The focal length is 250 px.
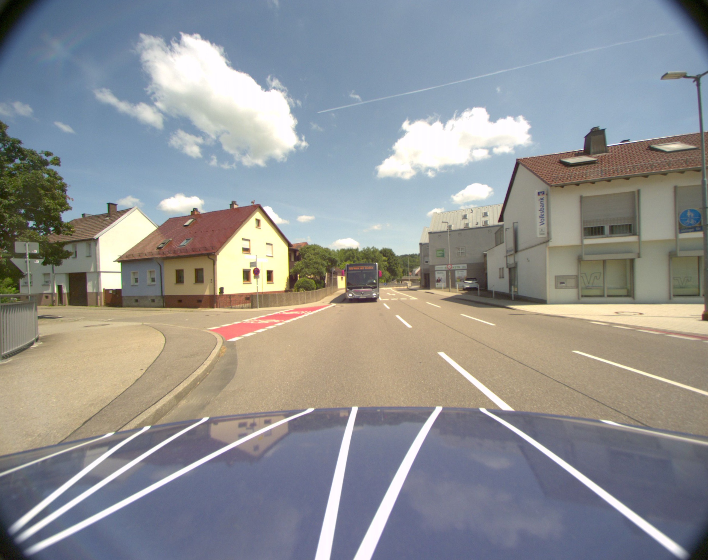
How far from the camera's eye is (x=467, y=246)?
34.6 meters

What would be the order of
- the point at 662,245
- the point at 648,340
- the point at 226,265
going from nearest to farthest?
the point at 648,340, the point at 662,245, the point at 226,265

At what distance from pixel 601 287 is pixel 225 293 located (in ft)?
79.5

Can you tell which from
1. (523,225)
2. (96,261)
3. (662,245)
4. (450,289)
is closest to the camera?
(662,245)

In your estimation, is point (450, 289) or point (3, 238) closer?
point (3, 238)

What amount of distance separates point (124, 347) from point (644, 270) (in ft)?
68.1

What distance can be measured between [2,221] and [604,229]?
28.3m

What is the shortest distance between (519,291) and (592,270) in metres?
4.77

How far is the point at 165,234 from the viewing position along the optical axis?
24.6 metres

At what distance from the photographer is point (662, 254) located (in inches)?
461

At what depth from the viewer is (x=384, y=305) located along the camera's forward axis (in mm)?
17189

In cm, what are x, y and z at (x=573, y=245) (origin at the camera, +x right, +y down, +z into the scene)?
(1088, -185, 1240)

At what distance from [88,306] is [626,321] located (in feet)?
134

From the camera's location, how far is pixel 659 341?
20.8 feet

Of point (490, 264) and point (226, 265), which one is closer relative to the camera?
point (226, 265)

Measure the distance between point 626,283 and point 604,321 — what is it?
19.3 ft

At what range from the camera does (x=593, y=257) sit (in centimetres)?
1216

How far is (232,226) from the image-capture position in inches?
852

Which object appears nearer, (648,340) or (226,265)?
(648,340)

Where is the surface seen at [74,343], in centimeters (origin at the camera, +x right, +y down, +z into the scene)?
(-810, 175, 718)

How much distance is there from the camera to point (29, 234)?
40.0 ft

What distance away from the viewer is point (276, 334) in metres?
8.55

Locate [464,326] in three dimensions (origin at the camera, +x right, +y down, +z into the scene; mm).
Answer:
(3962, 1570, 8999)
